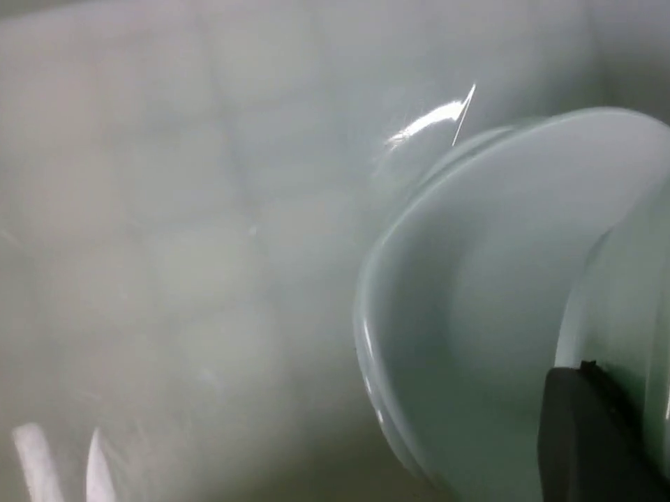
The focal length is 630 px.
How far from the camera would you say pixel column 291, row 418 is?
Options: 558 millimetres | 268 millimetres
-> 268 millimetres
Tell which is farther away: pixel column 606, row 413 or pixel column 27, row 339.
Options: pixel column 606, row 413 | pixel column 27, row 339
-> pixel column 27, row 339
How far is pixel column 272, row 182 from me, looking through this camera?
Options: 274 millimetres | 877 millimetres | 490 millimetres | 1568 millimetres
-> 274 millimetres
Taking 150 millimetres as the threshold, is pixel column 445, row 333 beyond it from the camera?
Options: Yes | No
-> Yes
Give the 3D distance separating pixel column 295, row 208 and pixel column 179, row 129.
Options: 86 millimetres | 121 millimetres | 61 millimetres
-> 61 millimetres
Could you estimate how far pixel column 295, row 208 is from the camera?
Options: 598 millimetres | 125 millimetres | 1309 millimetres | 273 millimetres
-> 273 millimetres
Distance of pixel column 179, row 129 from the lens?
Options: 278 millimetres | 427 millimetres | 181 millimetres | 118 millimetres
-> 278 millimetres
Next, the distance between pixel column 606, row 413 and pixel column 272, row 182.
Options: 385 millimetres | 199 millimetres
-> 199 millimetres
